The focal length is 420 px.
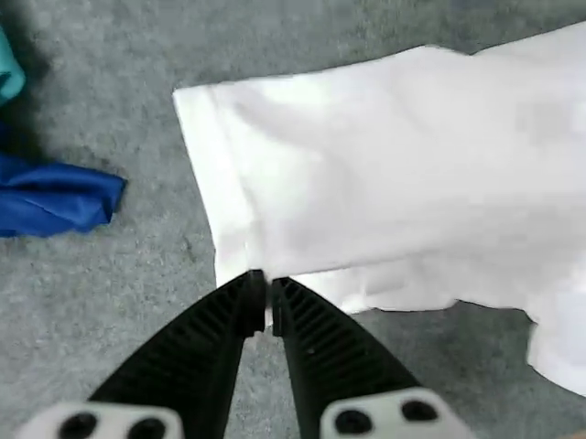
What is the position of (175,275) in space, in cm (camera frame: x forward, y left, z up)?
(24.3, 6.2, -3.6)

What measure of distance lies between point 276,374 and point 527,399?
156 mm

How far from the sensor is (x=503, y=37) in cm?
21.7

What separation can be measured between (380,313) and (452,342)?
0.156 feet

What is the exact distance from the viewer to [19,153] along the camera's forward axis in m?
0.23

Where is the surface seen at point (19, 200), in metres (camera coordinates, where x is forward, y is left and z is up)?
(0.193, 0.121, 0.006)

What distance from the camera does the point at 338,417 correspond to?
0.240 ft

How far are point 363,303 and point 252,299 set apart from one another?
0.12 m

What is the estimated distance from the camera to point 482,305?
0.803ft

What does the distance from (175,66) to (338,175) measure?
0.10m

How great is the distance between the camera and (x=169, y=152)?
0.755 ft

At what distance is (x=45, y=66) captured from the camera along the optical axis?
0.727 feet

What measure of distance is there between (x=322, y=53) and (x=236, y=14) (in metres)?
0.05

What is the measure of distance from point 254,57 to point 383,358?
17.7cm

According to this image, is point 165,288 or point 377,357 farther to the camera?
point 165,288

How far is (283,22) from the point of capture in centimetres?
21.8

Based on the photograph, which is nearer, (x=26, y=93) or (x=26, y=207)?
(x=26, y=207)

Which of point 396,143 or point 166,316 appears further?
point 166,316

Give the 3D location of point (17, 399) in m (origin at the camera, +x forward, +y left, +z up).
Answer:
(0.259, 0.165, -0.116)

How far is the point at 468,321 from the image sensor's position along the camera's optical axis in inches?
9.73

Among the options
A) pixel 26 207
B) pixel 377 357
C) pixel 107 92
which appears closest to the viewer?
pixel 377 357

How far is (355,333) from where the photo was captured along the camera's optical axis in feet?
0.33

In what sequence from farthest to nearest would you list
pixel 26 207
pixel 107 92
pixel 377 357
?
pixel 107 92 → pixel 26 207 → pixel 377 357
